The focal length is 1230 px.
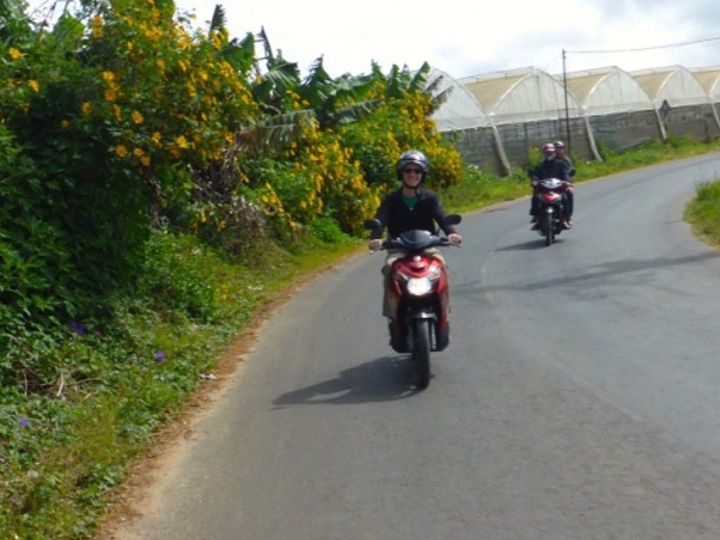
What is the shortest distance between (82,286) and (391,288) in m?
3.52

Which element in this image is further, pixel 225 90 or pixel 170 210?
pixel 170 210

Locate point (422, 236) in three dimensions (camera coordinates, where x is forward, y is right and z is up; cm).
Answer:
(1020, 52, 27)

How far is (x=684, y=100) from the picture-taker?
6089cm

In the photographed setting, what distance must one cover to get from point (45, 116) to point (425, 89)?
78.3ft

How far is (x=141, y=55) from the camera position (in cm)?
1280

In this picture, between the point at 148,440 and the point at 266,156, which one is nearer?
the point at 148,440

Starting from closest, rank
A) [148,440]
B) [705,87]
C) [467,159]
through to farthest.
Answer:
[148,440]
[467,159]
[705,87]

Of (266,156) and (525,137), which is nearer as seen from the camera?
(266,156)

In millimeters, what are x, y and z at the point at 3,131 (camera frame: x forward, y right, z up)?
(10996, -3116, 1208)

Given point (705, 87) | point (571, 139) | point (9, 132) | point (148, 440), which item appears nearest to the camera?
point (148, 440)

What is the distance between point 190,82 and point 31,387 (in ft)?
14.3

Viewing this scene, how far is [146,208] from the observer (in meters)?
13.8

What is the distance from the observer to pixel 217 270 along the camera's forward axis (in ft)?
58.4

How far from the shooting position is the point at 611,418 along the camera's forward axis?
795cm

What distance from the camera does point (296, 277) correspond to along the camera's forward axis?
67.0ft

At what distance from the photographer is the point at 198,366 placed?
1169 cm

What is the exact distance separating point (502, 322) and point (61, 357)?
4693 mm

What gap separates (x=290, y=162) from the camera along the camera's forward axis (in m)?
24.8

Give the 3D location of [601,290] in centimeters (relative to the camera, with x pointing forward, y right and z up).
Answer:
(1450, 287, -24)

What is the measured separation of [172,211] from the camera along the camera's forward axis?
1848 cm

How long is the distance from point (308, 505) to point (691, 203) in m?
21.0

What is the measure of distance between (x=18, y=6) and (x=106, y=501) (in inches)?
371
